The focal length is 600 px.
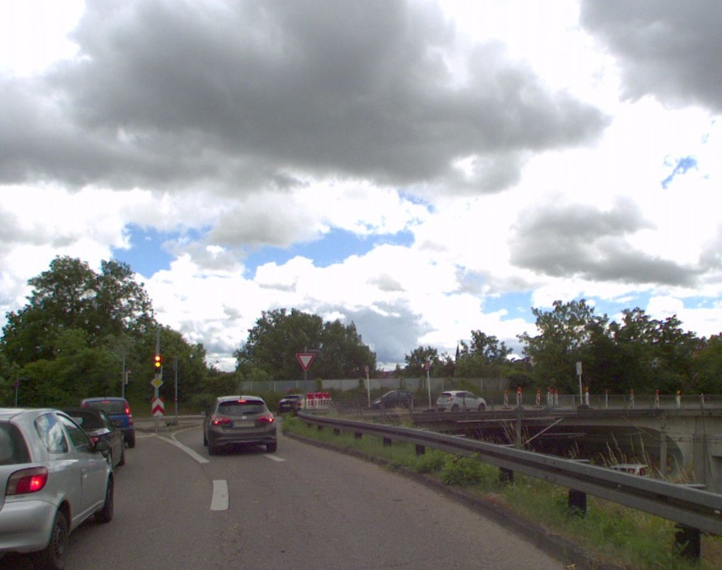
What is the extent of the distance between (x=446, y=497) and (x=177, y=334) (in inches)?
1737

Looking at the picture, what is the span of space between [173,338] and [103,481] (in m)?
43.3

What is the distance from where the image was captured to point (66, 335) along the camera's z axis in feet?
148

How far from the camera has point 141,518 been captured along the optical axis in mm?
7382

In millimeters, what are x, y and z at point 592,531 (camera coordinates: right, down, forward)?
(2311, 2411, 5572)

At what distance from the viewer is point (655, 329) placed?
63.8 meters

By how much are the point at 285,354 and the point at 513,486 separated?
208 feet

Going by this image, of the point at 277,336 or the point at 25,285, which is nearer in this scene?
the point at 25,285

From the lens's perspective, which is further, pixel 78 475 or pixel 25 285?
pixel 25 285

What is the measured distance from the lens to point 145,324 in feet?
183

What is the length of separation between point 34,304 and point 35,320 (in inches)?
84.8

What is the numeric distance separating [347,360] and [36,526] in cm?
6902

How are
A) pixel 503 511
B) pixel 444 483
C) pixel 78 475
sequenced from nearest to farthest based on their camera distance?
pixel 78 475, pixel 503 511, pixel 444 483

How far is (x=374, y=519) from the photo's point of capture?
22.3ft

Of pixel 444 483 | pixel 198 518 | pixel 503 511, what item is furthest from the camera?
pixel 444 483

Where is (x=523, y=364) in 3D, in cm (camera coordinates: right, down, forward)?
(1832, 891, 6651)

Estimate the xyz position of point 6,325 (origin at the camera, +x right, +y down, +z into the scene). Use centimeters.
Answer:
(-3407, 400, 5864)

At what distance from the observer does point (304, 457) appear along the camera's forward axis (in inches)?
556

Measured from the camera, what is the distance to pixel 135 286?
56.1m

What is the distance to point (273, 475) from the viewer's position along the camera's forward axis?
10992 mm

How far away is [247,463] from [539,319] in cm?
5106

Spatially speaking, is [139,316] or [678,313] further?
[678,313]

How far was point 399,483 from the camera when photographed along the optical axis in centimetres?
964
